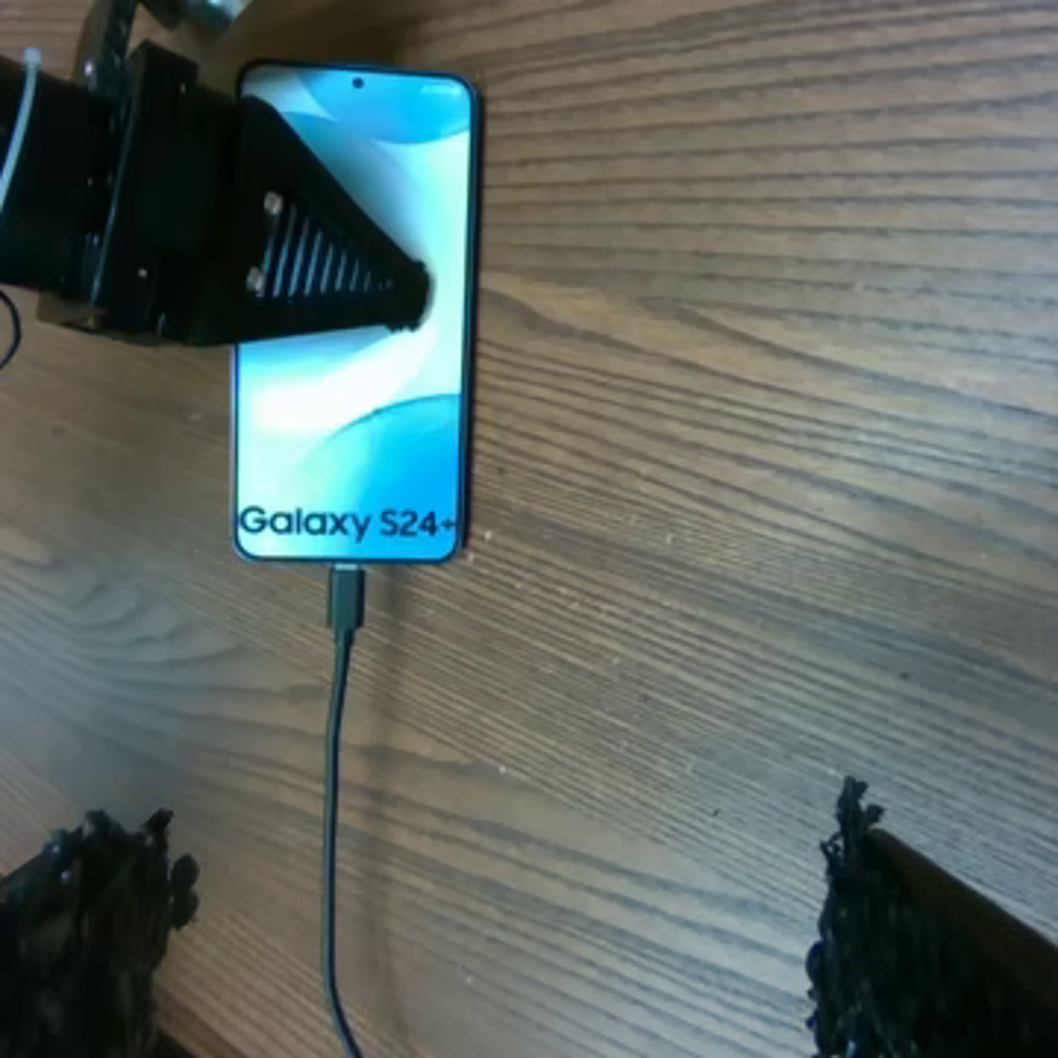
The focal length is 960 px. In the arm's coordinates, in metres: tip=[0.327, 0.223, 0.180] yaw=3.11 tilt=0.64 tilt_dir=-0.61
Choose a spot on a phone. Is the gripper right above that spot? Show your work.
Phone: at (351, 398)
Where the gripper would land: (880, 596)
Gap right in the picture ≈ -0.165 m
Gap up in the picture ≈ 0.055 m
Picture right, in the arm's axes = (cos(yaw), sin(yaw)) = (cos(3.11), sin(3.11)) = (-1.000, 0.032)
Picture up, in the arm's axes = (-sin(yaw), cos(yaw)) = (-0.032, -1.000)
Move = gap right × picture right + gap up × picture up = -0.165 × (-1.000, 0.032) + 0.055 × (-0.032, -1.000) = (0.163, -0.060) m
Goal = tip + move = (0.327, 0.223) + (0.163, -0.060) = (0.490, 0.163) m
Distance to move = √(0.163² + (-0.060)²) = 0.174 m
Lined up (within 0.02 m)? 0.174 ≥ 0.02, so no
